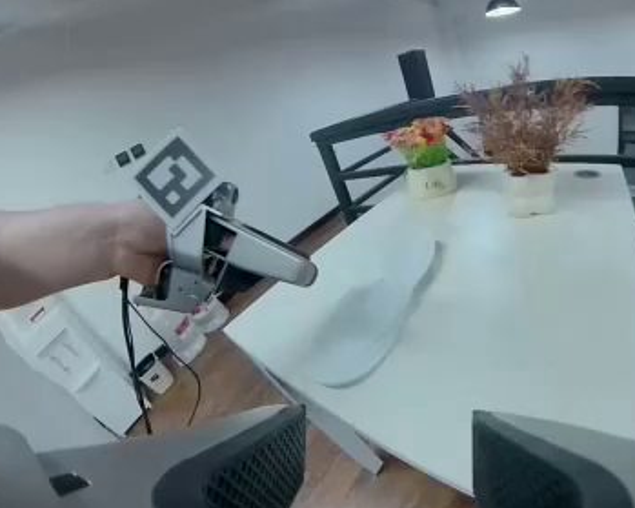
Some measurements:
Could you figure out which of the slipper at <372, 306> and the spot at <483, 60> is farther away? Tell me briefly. The spot at <483, 60> is the more distant one.
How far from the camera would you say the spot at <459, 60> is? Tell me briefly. It's about 397cm away.
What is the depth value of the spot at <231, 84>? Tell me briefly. That's 247cm.
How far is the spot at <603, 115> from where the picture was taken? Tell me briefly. Looks like 239cm.
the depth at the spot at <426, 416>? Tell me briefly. Estimated at 23cm.
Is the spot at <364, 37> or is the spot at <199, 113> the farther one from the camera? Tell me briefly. The spot at <364, 37>, I'd say.
